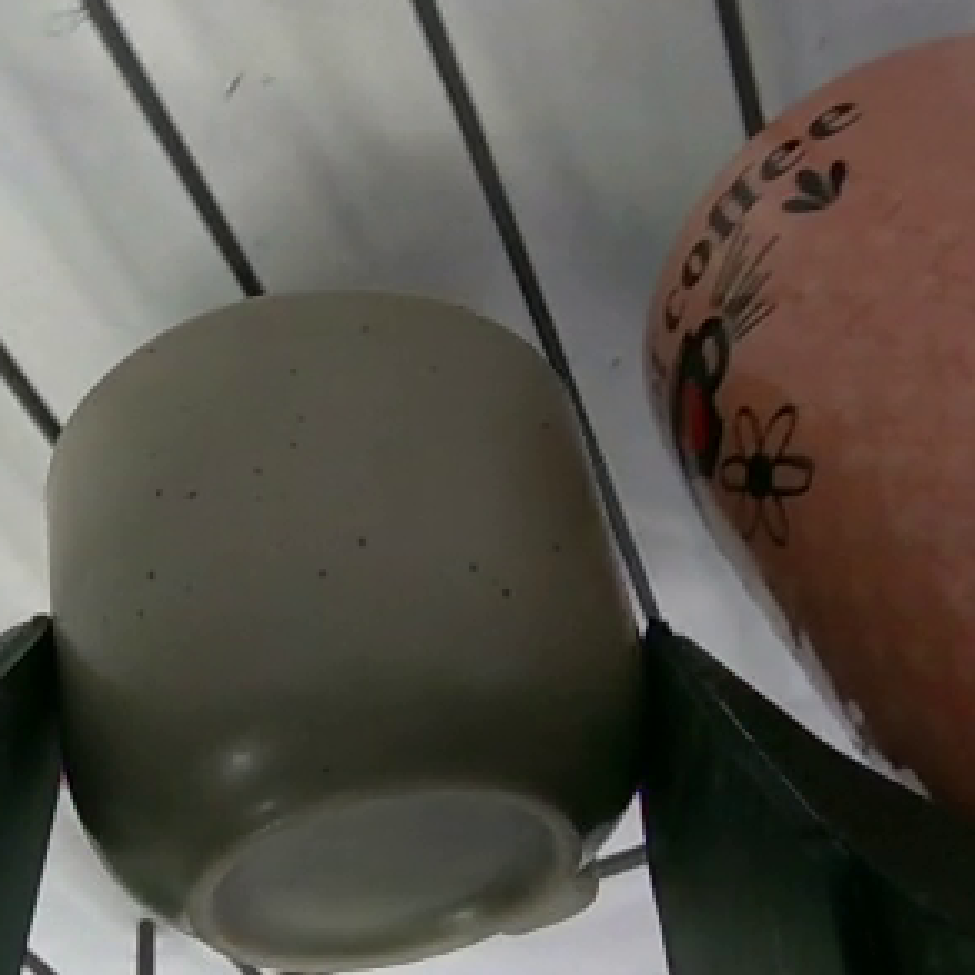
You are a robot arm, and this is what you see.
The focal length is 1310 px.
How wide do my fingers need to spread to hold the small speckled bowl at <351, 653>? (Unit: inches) About 2.2 inches
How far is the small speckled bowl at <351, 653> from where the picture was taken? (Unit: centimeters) About 11.6 centimeters
